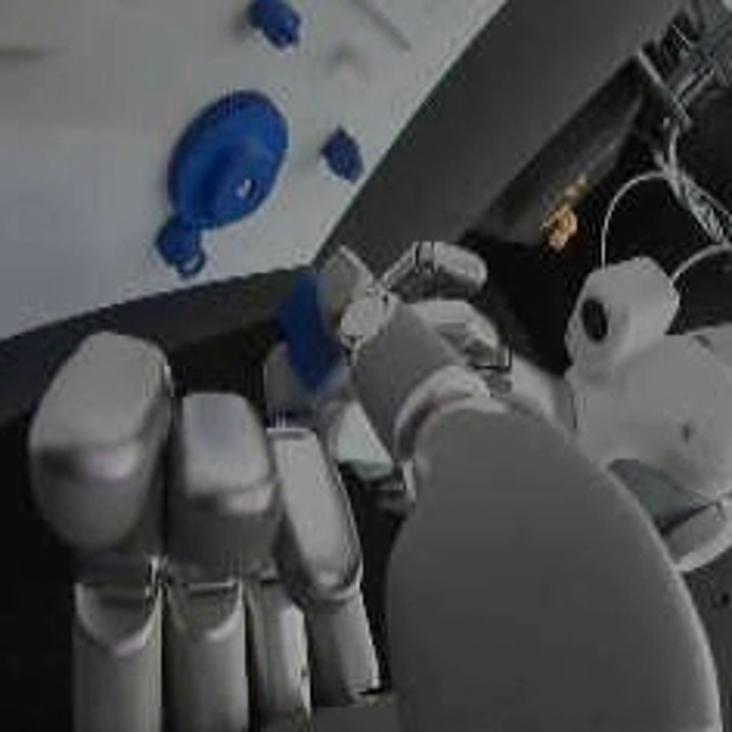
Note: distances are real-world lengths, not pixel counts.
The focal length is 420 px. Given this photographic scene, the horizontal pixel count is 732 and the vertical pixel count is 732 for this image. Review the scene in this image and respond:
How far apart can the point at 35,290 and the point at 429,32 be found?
230 millimetres

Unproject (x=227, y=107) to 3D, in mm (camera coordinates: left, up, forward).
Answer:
(58, 90, 164)

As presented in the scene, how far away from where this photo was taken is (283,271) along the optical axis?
350 mm

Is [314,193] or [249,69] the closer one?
[249,69]

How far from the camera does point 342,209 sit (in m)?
0.332

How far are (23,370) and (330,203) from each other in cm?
22.3

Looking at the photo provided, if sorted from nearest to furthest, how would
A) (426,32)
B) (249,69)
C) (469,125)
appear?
(249,69) < (426,32) < (469,125)

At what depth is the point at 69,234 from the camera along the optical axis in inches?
5.96

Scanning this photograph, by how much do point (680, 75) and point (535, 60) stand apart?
0.895 meters

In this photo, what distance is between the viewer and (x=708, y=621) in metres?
1.380

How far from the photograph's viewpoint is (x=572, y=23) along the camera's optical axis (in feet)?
1.074

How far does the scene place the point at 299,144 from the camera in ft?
0.752

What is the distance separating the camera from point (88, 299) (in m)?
0.186

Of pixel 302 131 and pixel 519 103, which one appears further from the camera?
pixel 519 103

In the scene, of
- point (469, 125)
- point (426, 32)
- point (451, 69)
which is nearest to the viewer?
point (426, 32)

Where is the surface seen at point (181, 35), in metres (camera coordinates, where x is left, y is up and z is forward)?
(0.065, 0.098, 0.129)

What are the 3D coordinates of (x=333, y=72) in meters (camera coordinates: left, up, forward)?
(0.017, 0.123, 0.202)

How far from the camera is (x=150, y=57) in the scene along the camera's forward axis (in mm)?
126

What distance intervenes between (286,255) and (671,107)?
1.129 metres

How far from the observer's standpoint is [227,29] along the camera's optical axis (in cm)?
14.1

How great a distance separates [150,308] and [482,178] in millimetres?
453

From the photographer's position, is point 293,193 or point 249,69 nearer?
point 249,69

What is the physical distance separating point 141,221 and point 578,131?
130.4 cm
